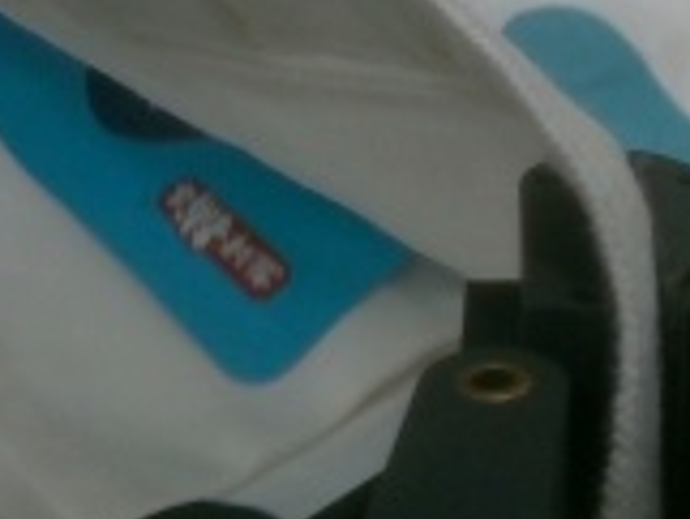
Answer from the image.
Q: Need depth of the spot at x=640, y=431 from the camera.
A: Roughly 7.8 centimetres.
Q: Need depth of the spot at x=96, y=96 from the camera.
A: Roughly 24.8 centimetres.
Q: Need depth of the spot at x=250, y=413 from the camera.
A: Roughly 21.1 centimetres.
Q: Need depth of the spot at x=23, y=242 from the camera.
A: Roughly 24.4 centimetres.
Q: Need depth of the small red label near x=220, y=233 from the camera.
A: Roughly 22.7 centimetres.
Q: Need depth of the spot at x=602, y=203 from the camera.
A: Roughly 8.8 centimetres.
